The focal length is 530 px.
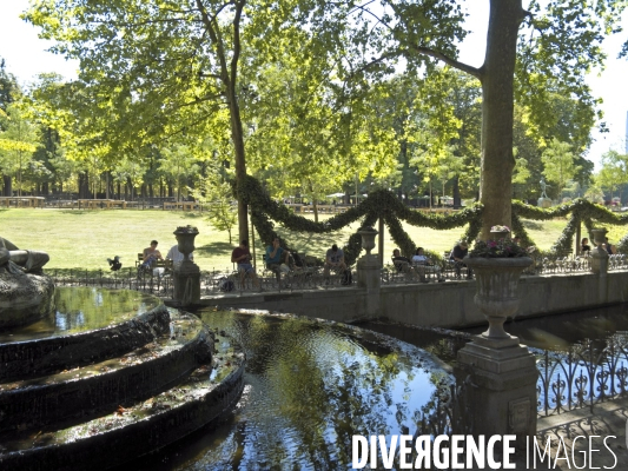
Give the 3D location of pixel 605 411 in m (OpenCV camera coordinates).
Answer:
(3.54, 2.15, 6.51)

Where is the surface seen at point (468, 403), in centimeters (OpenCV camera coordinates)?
(160, 175, 553)

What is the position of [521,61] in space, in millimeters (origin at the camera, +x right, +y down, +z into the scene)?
(7687, -6446, 19773)

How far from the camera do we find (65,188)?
72556mm

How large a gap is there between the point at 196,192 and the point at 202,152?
10393mm

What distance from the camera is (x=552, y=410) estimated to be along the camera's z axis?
6.51 m

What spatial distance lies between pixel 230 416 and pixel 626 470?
13.5 feet

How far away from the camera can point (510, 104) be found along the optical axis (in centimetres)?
1679

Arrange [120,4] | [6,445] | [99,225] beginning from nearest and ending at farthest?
[6,445] → [120,4] → [99,225]

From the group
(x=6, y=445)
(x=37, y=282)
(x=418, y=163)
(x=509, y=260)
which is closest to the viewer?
(x=6, y=445)

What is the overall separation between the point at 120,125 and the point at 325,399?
41.8 ft

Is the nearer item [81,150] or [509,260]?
[509,260]

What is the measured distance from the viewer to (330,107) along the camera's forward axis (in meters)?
19.3

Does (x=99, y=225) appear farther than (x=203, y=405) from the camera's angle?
Yes

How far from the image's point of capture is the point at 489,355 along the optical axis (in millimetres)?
5586

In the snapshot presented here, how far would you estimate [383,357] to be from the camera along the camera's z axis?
8.68 m

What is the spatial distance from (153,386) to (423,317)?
10.7 meters

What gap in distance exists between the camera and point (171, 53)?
57.1ft

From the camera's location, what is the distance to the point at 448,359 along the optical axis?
10099 millimetres

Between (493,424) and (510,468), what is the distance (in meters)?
0.53

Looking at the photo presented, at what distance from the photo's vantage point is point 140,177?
54829 millimetres

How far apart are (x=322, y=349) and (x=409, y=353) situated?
147 centimetres

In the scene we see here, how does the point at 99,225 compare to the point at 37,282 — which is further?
the point at 99,225
